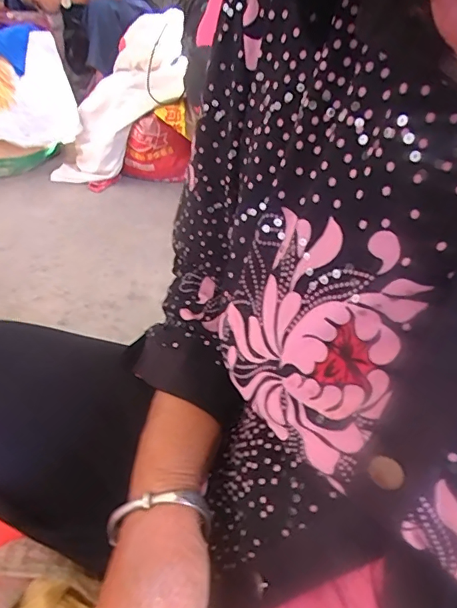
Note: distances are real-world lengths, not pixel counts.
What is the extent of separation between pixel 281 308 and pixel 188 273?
148 mm

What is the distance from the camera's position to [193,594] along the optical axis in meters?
0.22

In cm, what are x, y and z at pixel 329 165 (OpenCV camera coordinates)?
(4.2, -5.7, 18.9)

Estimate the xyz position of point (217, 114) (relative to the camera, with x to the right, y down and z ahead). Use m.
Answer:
(-0.007, -0.109, 0.264)

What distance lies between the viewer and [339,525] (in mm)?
213

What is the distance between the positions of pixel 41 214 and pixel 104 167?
0.25 meters

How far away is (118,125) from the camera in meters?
1.38

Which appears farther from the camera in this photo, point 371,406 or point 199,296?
point 199,296

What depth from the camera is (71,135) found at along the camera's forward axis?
152.5 cm

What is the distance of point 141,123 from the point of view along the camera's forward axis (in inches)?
54.13

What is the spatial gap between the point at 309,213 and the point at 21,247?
120.2cm

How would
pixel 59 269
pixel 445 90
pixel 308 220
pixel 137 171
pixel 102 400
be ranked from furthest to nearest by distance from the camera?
pixel 137 171
pixel 59 269
pixel 102 400
pixel 308 220
pixel 445 90

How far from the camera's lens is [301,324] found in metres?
0.20

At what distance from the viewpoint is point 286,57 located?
20.8 centimetres

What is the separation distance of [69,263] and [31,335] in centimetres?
83.6

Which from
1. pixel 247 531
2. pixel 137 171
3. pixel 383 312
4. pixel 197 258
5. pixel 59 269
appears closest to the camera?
pixel 383 312

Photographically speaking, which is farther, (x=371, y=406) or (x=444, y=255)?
(x=371, y=406)

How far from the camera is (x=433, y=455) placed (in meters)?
0.16

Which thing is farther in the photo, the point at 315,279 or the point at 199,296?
the point at 199,296

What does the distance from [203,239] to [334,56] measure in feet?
0.48

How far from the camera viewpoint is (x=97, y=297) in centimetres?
105.4

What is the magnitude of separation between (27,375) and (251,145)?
254 millimetres

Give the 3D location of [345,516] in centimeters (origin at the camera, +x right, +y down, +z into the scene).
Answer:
(5.4, 9.7, 21.1)
